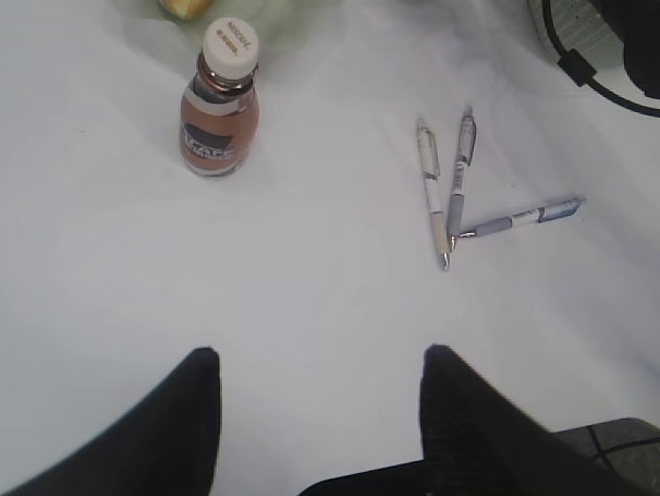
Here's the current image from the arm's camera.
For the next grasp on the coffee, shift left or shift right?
Left.
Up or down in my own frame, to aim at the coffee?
Up.
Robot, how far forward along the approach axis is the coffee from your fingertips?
26.0 centimetres.
